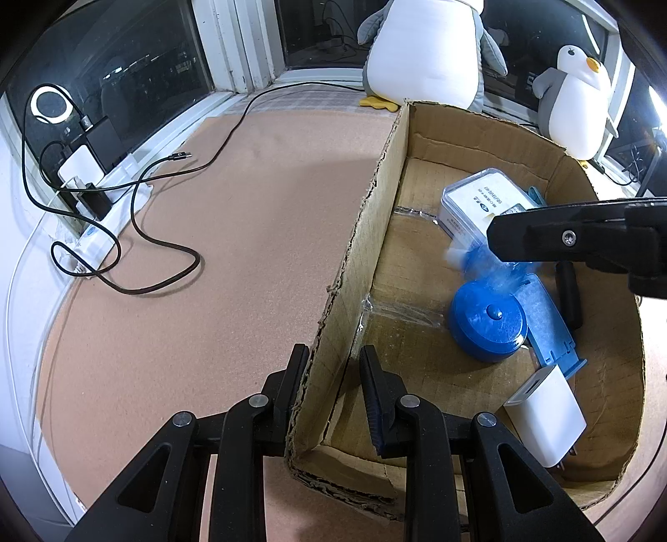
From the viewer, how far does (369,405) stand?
0.280 feet

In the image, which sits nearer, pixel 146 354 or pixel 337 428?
pixel 337 428

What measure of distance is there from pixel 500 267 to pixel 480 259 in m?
0.015

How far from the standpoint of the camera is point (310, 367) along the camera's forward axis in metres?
0.073

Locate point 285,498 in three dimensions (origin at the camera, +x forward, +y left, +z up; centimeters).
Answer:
(9.9, 2.6, -11.4)

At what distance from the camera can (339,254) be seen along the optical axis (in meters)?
0.172

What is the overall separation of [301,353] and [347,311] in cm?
2.5

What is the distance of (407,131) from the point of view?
19.2cm

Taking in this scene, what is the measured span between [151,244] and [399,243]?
21.9 centimetres

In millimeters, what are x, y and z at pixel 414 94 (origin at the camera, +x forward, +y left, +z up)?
(258, -105, 249)

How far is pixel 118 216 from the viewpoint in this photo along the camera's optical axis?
0.202m

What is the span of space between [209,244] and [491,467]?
21.7cm

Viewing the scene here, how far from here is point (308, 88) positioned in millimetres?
377

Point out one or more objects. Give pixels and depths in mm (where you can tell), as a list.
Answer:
- power strip (97, 243)
- white cap (479, 260): 139 mm
- cardboard box (366, 233)
- white charger (545, 412)
- blue round disc (487, 321): 116 mm
- black stick (569, 296)

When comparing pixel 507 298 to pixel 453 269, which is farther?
pixel 453 269

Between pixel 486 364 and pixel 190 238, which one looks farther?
pixel 190 238

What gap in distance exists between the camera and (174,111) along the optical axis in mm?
312

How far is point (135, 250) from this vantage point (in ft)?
0.641
